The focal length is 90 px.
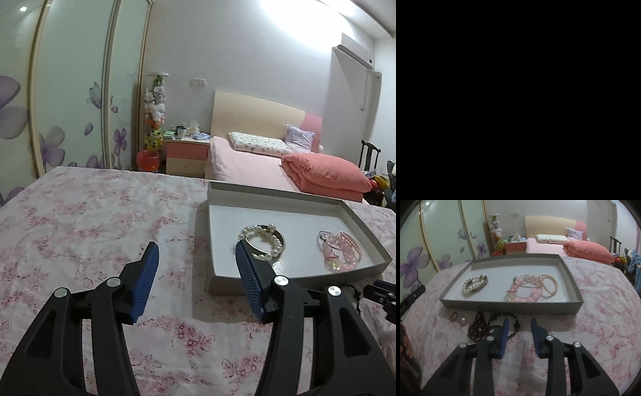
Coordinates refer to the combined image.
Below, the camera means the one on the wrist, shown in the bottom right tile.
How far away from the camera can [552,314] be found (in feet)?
0.51

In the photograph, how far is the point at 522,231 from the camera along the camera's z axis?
168.2 centimetres

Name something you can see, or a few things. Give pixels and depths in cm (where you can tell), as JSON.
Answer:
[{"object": "pearl string", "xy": [541, 282]}, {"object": "ring", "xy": [453, 315]}, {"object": "shallow grey tray", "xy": [505, 306], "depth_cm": 14.8}, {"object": "black bead bracelet", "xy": [516, 325]}, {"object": "metal bangle", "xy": [474, 285]}, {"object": "pearl earring", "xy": [463, 320], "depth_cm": 15.4}]

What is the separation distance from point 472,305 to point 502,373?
13.0 cm

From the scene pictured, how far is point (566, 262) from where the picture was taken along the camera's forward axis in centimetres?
28.7

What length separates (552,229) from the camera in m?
1.50

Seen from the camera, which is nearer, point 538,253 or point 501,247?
point 538,253

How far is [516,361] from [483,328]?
0.08 meters

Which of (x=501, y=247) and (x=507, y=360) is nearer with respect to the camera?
(x=507, y=360)

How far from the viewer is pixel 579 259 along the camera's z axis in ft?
1.01

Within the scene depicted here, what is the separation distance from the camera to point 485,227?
1.53m

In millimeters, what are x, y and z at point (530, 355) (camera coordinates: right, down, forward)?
(15, 81, 113)

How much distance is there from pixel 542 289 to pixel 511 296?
65 millimetres

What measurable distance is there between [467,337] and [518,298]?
122 millimetres

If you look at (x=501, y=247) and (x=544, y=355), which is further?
(x=501, y=247)

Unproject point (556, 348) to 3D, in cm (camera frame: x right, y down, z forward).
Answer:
(2.9, 4.0, 6.2)

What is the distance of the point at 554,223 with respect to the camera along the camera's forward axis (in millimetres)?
1398

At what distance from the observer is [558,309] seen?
0.14m
